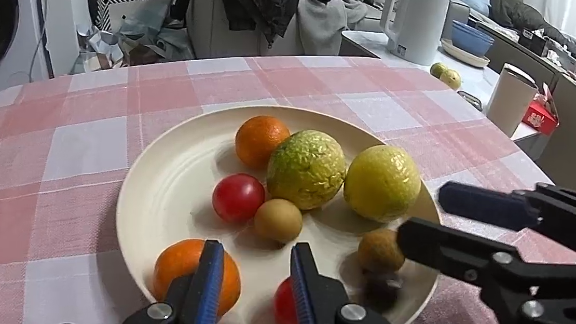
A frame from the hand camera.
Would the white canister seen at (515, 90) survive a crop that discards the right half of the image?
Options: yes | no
no
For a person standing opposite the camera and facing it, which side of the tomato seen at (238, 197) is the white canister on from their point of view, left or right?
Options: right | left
left
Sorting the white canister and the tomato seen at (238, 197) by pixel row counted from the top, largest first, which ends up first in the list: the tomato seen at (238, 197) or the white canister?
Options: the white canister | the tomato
the tomato
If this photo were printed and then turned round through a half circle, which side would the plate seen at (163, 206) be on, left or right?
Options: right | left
right
